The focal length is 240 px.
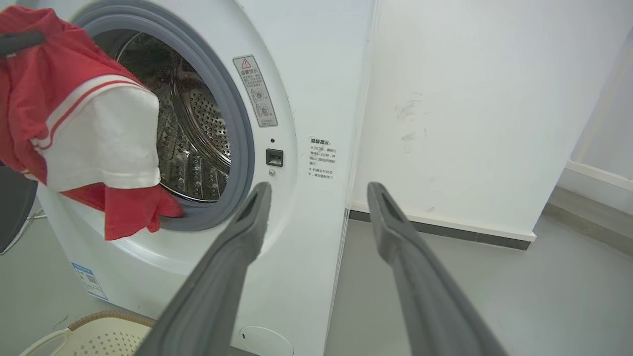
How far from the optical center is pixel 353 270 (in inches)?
30.30

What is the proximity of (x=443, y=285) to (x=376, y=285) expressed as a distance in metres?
0.741

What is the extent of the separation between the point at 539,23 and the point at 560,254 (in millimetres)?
811

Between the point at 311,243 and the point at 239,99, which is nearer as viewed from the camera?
the point at 239,99

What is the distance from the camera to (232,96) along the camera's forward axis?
0.966 ft

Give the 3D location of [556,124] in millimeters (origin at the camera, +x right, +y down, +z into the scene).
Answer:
(717, -150, 696)

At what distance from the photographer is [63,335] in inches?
15.49

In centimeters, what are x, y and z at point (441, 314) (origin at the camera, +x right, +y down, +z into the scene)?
(3.2, 3.5, 5.9)

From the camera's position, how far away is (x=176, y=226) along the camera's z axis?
41.9 centimetres

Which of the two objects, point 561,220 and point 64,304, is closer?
point 64,304

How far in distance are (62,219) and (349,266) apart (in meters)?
0.726

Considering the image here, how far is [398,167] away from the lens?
875 mm

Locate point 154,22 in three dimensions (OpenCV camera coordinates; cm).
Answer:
(-18.8, -17.9, 27.8)

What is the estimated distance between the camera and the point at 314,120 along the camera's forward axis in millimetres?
264

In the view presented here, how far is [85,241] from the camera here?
18.86 inches

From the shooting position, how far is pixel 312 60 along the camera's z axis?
0.240m

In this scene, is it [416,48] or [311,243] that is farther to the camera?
[416,48]

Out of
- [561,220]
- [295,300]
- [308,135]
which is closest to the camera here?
[308,135]

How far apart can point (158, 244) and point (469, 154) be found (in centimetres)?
89.3

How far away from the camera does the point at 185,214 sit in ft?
1.369

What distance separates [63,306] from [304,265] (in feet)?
2.299

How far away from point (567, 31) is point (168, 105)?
3.609 ft

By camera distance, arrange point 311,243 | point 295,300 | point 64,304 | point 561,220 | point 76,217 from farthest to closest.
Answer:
point 561,220, point 64,304, point 76,217, point 295,300, point 311,243
